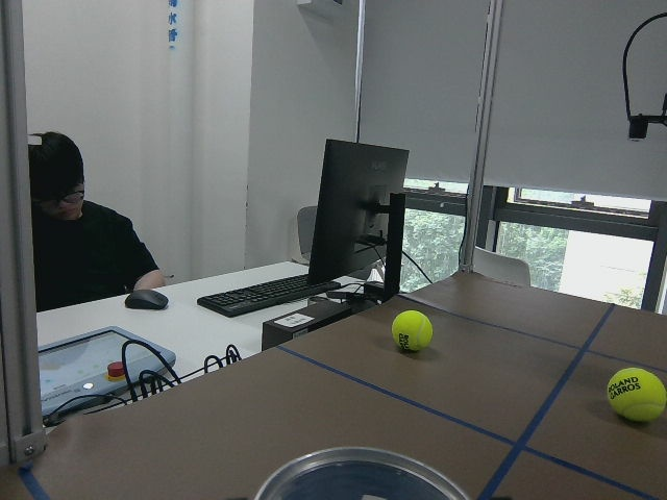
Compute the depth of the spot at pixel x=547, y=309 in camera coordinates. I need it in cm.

That's 111.0 cm.

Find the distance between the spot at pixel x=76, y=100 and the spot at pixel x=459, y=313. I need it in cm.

Around 207.3 cm.

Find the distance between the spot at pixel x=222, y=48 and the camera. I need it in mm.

The depth is 2324 mm.

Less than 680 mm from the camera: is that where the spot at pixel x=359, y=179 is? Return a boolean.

False

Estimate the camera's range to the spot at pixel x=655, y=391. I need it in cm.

About 61.6 cm from the camera.

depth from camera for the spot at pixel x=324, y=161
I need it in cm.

It's about 100.9 cm away.

